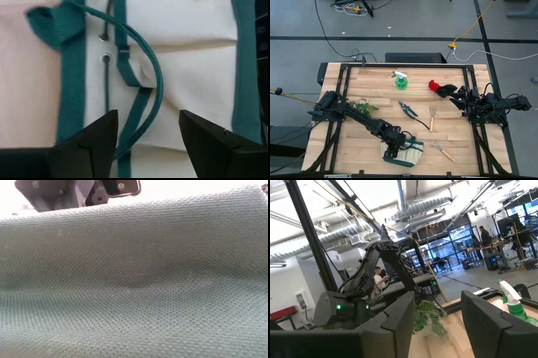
How do I reposition the tool tip sideways and up or down so it's aimed at the spray bottle seen at (517, 305)? Answer: right: 20.7cm, then down: 15.4cm
Looking down the gripper's axis, how far ahead of the tips is the spray bottle seen at (517, 305)? Answer: roughly 22.6cm
